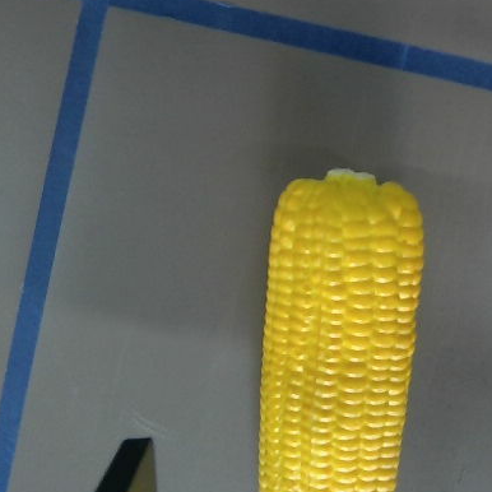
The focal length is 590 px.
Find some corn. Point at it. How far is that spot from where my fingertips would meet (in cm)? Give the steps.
Where the fingertips would meet: pixel (329, 449), depth ≈ 16.0 cm
Corn: pixel (347, 232), depth ≈ 17.6 cm
Forward = object depth - fingertip depth = 17.6 - 16.0 = 1.6 cm
Right of the fingertips ≈ 0.6 cm
Down from the fingertips ≈ -5.9 cm
Total distance = sqrt(forward^2 + right^2 + down^2) = sqrt(1.6^2 + 0.6^2 + (-5.9)^2) = 6.1 cm
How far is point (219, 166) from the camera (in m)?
0.221
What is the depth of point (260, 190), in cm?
22.1
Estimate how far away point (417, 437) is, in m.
0.225
